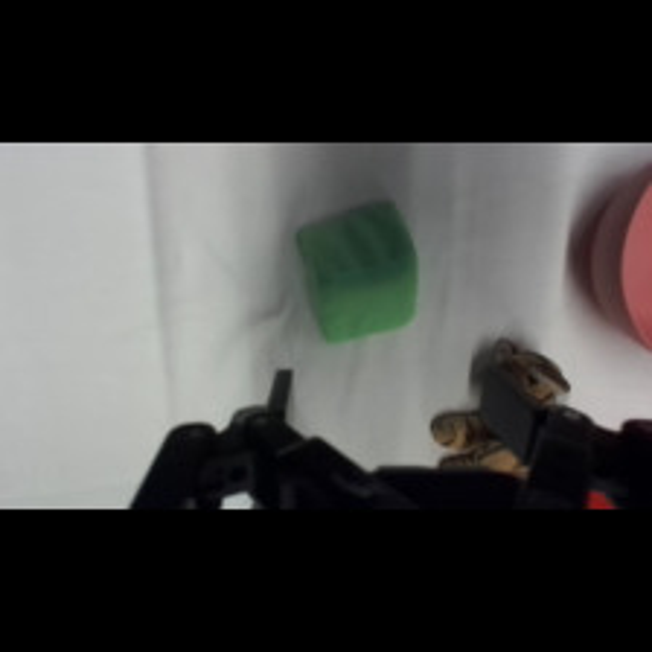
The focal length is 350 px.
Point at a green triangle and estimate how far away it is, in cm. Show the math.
Location: (356, 272)
Edge pixels: (346, 212), (377, 333)
Span in the image = sqrt((377 - 346)**2 + (333 - 212)**2) = 125 px
Physical span ~ 9.8 cm
Depth = focal length * physical span / span in the image = 350 * 9.8 / 125 = 27.4 cm
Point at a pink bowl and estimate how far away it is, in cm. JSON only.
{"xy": [624, 254], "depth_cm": 24.0}
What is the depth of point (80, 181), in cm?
27.4
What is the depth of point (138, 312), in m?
0.295
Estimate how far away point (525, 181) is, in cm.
28.3
